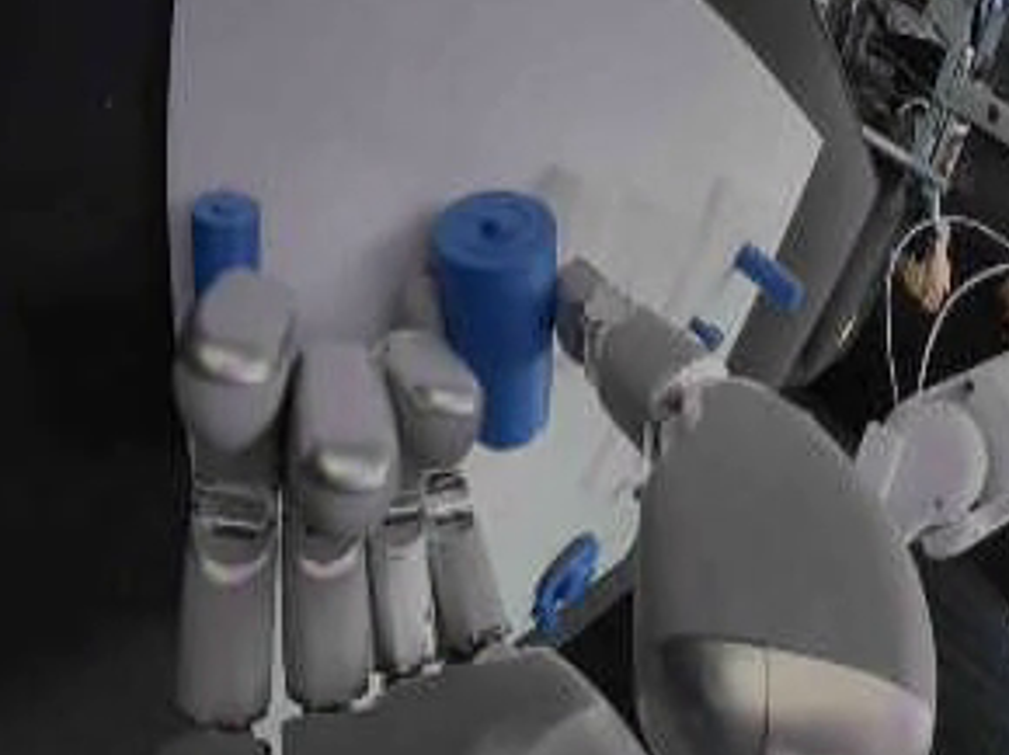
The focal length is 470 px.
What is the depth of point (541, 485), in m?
0.237
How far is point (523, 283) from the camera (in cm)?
11.3
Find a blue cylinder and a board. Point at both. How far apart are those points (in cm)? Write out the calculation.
Blue cylinder: pixel (506, 314), depth ≈ 11.6 cm
Board: pixel (461, 8), depth ≈ 9.7 cm
Offset in the image plane ≈ 5.9 cm
Depth offset = 11.6 − 9.7 = 1.9 cm
Straight-line distance = √(offset in the image plane² + depth offset²) = √(5.9² + 1.9²) = 6.2 cm
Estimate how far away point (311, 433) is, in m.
0.067
